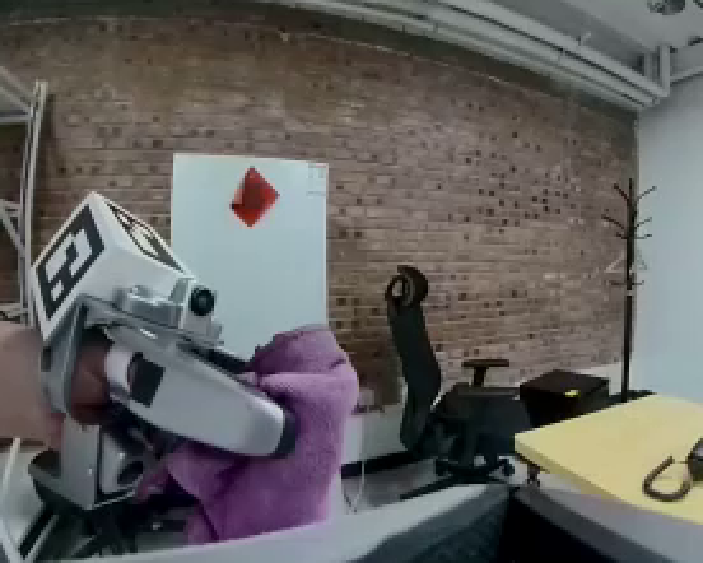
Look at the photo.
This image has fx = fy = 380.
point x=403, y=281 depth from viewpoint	156.2 cm
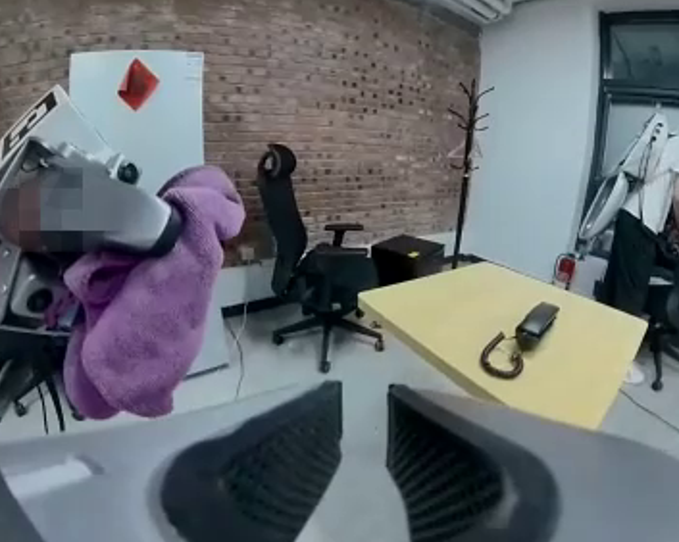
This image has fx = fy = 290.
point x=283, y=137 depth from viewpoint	175.3 cm
